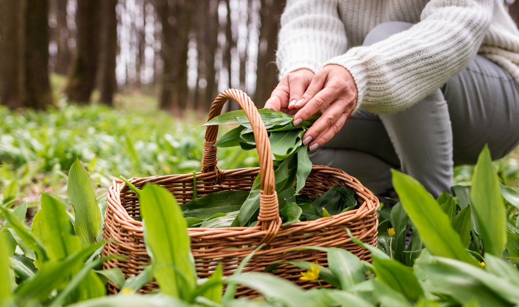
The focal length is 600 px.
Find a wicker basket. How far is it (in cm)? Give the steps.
Position in the image: (242, 236)
Edge pixels: (105, 216), (375, 211)
Span in pixels = √((375 - 105)² + (216 - 211)²) = 270 px
Physical span ≈ 39.0 cm
Depth = focal length × physical span / span in pixels = 600 × 39.0 / 270 = 86.7 cm
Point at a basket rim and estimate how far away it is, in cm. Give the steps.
Position in the image: (246, 231)
Edge pixels: (107, 208), (379, 206)
Span in pixels = √((379 - 107)² + (208 - 206)²) = 272 px
Physical span ≈ 39.7 cm
Depth = focal length × physical span / span in pixels = 600 × 39.7 / 272 = 87.6 cm
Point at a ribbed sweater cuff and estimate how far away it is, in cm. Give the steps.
Position in the image: (354, 72)
Edge pixels: (343, 54), (361, 103)
Span in pixels = √((361 - 343)² + (103 - 54)²) = 52 px
Physical span ≈ 8.9 cm
Depth = focal length × physical span / span in pixels = 600 × 8.9 / 52 = 102.7 cm
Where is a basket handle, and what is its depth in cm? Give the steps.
Position in the image: (263, 152)
Edge pixels: (222, 92), (277, 232)
Span in pixels = √((277 - 222)² + (232 - 92)²) = 150 px
Physical span ≈ 21.4 cm
Depth = focal length × physical span / span in pixels = 600 × 21.4 / 150 = 85.6 cm
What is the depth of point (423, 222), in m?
0.784
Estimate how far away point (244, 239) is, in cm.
82.9
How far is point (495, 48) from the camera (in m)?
1.346
